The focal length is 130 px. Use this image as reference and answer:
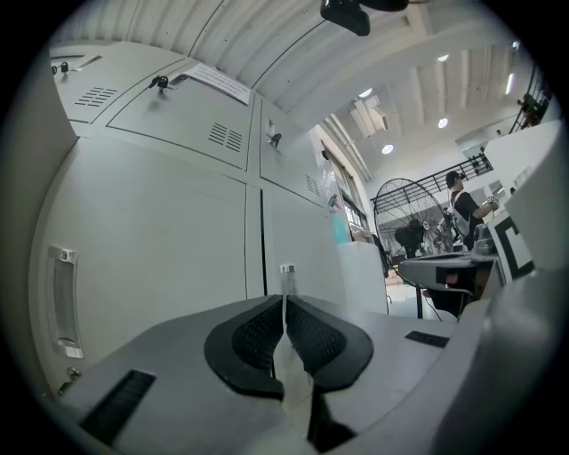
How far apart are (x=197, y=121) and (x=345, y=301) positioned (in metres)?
0.600

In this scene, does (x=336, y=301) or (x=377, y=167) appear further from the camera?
(x=377, y=167)

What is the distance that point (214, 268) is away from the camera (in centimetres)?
15.6

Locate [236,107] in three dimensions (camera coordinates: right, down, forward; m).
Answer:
(-0.129, -0.325, 0.279)

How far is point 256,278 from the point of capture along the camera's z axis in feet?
0.637

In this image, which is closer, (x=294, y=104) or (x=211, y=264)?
(x=211, y=264)

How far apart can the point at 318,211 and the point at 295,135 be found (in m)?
0.331

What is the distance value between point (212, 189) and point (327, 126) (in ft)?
14.733

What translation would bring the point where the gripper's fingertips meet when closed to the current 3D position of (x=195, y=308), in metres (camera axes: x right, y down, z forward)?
(-0.111, 0.040, 0.013)

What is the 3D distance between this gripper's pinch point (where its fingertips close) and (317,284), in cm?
20.5

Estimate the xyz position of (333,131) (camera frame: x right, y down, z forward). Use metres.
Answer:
(1.498, -2.946, 3.459)

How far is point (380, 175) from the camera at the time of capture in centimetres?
470.3

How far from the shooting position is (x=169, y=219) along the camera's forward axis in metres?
0.132

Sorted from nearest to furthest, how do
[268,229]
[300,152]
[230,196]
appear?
[230,196] → [268,229] → [300,152]

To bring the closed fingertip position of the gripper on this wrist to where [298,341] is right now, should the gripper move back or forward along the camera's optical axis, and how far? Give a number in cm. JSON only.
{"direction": "back", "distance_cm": 2.8}

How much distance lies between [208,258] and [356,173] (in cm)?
628.7

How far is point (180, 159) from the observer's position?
0.513 ft

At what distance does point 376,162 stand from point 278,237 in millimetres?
6651

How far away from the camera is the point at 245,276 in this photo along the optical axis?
18.3 centimetres

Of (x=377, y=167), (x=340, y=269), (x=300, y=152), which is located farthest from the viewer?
(x=377, y=167)

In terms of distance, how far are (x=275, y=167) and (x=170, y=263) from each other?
0.288 meters

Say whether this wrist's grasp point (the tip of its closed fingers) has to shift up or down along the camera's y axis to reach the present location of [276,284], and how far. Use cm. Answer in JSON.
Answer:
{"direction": "down", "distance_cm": 3.9}

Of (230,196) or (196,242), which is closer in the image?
(196,242)

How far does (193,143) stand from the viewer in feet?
0.580

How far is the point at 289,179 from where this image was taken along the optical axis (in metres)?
0.340

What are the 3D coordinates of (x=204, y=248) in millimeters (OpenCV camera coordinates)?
(-102, 26, 154)

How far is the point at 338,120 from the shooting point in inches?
123.83
